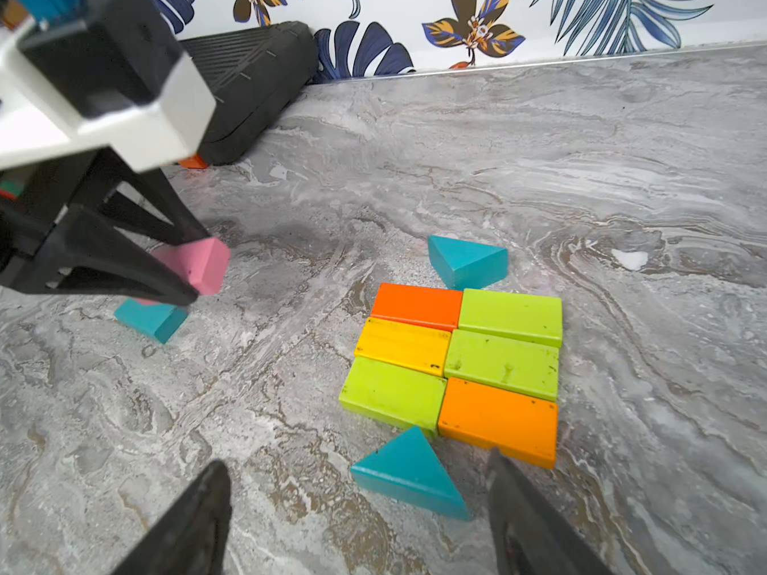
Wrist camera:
Prompt: what's the forward distance to the teal block at pixel x=471, y=265 from the fingertips along the gripper's pointing direction
Use inches. Roughly is fine. Don't use digits.
Response: Seven inches.

Prompt: Sideways distance, fingertips to the light blue block at pixel x=156, y=319 (inches)? Roughly is fine. Don't use digits.
Response: Left: seven inches.

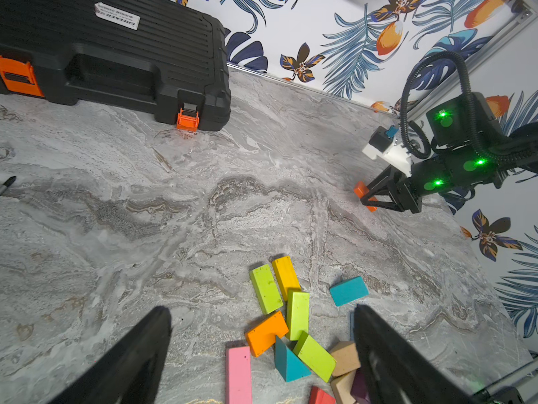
Prompt: what's the forward distance to the lime green block at pixel x=309, y=351 from the fingertips along the gripper's pointing direction
Use inches. Roughly is fine. Don't use digits.
Response: Five inches.

